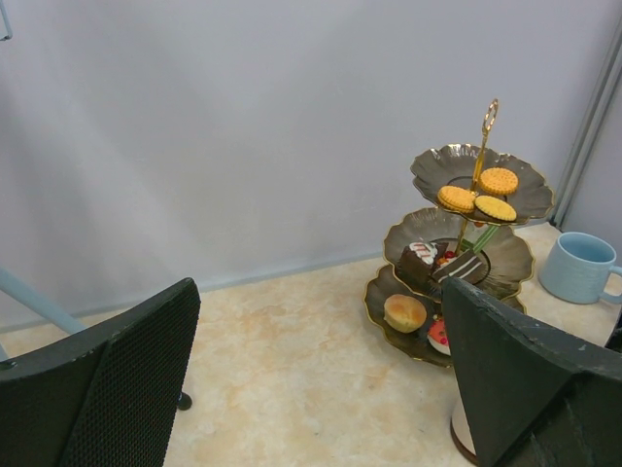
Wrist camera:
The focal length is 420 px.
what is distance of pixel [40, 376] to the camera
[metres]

0.067 meters

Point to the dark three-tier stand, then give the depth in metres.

[510, 261], 0.571 meters

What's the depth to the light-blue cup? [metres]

0.668 meters

